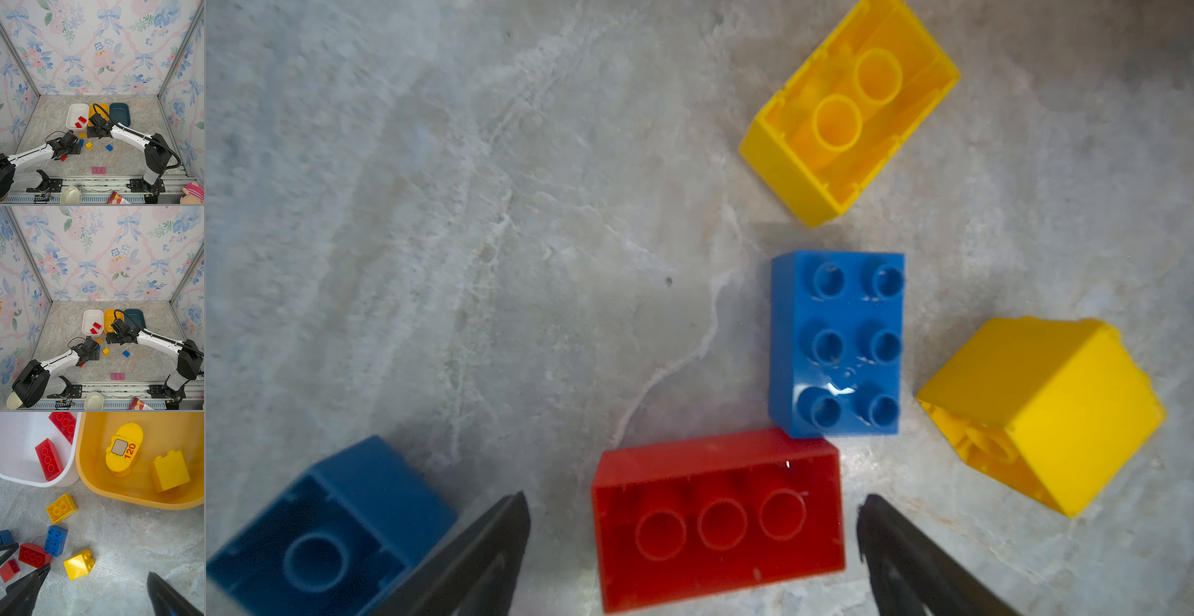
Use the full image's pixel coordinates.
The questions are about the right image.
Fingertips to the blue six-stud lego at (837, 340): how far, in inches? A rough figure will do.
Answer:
Roughly 2 inches.
